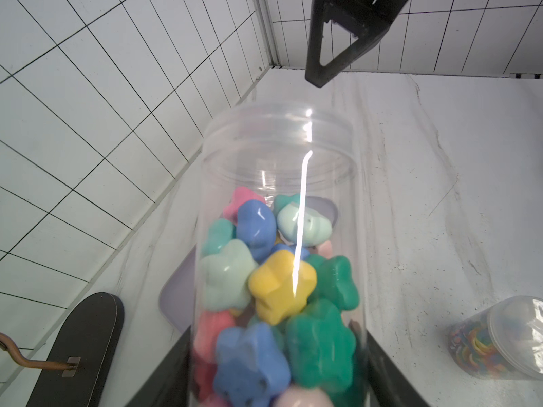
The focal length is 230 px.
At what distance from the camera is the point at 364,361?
65mm

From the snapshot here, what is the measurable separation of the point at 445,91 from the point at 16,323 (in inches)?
36.52

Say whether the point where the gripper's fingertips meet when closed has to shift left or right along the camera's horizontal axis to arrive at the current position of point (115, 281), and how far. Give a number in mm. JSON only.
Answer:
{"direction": "left", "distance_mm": 300}

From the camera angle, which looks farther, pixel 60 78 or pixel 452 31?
pixel 452 31

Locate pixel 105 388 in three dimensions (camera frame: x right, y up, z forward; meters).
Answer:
(-0.249, -0.259, 0.341)

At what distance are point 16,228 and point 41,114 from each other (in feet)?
0.578

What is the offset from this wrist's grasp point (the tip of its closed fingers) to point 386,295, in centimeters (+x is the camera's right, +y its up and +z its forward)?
(15.9, -6.8, 22.2)

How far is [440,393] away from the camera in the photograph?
9.96 inches

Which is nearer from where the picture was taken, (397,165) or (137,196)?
(397,165)

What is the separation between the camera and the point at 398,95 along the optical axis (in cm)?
52.3

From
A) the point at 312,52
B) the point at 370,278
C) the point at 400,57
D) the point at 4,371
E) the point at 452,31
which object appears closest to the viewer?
the point at 312,52

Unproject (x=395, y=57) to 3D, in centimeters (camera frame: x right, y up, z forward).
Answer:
(33.2, 36.7, 61.6)

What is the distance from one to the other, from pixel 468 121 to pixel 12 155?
2.557ft

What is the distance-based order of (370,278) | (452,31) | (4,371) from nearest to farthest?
(370,278), (4,371), (452,31)

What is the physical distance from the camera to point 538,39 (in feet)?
1.529

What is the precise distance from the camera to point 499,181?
1.187 feet

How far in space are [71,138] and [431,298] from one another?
24.03 inches

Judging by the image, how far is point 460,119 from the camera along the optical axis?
1.460ft

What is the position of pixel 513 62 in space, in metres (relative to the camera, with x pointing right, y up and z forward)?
(0.539, 0.295, 0.510)

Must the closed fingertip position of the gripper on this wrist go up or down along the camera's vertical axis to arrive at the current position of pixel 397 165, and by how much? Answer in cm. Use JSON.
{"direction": "up", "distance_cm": 11.7}

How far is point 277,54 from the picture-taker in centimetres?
77.8

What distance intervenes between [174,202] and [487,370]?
539 millimetres

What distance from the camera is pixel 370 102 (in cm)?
53.4

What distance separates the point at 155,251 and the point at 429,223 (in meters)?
0.487

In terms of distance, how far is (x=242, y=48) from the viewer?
0.668 meters

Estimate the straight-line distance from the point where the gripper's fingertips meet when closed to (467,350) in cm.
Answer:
25.5

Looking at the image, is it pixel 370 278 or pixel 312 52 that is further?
pixel 370 278
